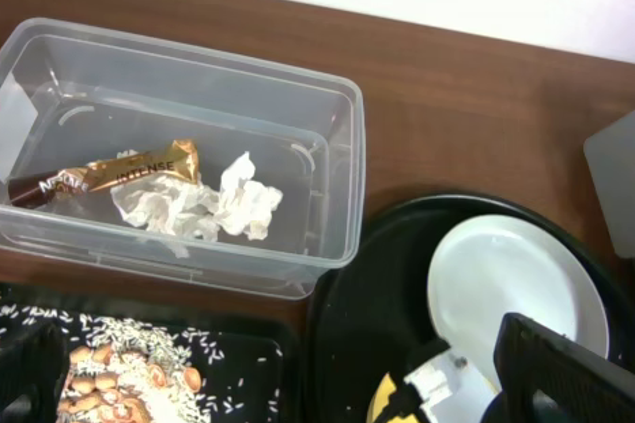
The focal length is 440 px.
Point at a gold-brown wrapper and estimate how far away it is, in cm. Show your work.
Pixel: (173, 161)
Endpoints: (9, 188), (197, 159)
Span in pixels = √((197 − 9)² + (188 − 159)²) = 190 px
Physical span ≈ 16.4 cm
Depth = focal length × physical span ÷ span in pixels = 440 × 16.4 ÷ 190 = 38.0 cm
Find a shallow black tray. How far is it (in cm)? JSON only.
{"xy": [249, 337], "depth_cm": 39.4}
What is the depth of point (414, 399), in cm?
26.3
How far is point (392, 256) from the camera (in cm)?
45.4
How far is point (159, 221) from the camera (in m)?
0.395
